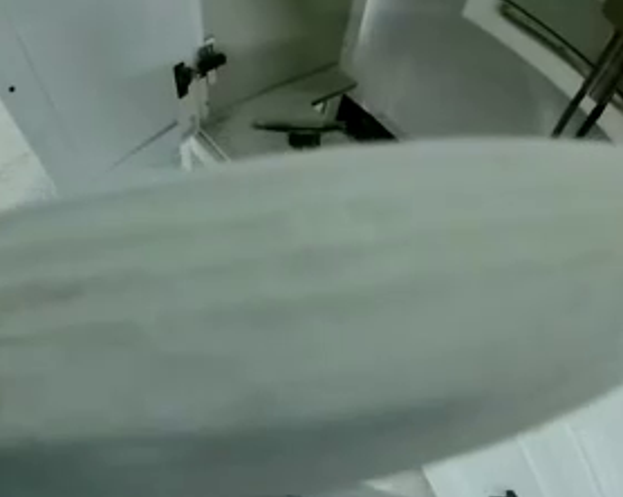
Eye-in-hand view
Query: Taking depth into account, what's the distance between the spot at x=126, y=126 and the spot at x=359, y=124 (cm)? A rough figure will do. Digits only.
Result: 65
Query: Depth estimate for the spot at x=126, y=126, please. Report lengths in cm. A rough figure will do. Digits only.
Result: 44
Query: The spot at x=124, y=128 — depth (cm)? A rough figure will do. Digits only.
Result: 44
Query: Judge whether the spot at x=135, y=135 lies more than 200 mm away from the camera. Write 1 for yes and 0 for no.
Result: 1
